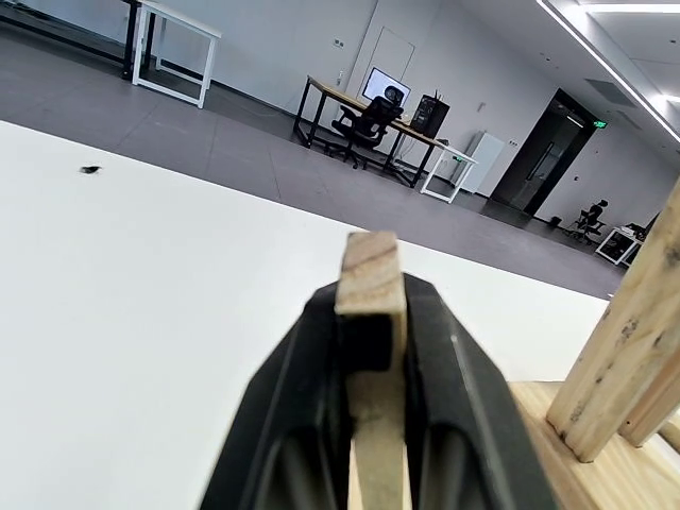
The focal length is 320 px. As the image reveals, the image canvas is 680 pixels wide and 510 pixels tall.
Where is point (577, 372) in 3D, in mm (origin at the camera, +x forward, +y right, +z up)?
(259, 181, -81)

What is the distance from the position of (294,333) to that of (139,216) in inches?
13.04

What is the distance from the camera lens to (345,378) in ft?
0.223

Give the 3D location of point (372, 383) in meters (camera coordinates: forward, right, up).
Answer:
(0.068, 0.004, -0.024)

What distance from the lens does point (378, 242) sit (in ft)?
0.274

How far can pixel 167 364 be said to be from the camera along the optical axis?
0.211 meters

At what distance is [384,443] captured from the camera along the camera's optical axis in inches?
3.05

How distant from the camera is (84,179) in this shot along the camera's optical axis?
0.335m

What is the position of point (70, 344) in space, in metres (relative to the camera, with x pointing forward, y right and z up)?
(0.196, -0.173, -0.045)

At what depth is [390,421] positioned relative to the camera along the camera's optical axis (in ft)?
0.240

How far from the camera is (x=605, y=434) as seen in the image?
241 mm

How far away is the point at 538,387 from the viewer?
31.8cm

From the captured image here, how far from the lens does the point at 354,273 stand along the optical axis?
0.234ft

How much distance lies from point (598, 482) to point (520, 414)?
28.2 cm
